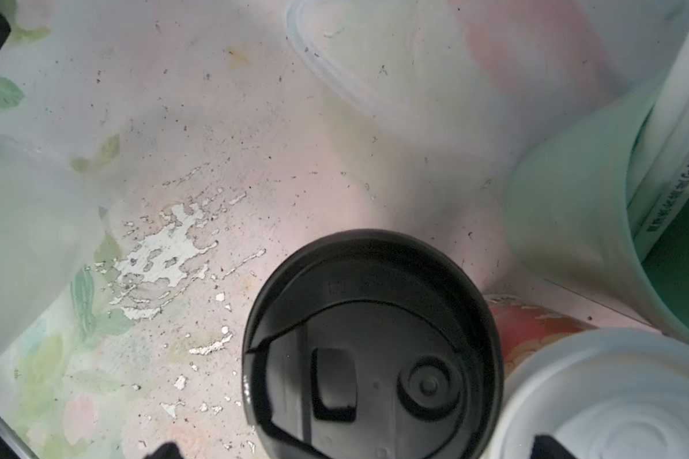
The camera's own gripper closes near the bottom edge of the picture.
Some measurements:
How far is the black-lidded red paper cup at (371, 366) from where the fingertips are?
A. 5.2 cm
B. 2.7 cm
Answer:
B
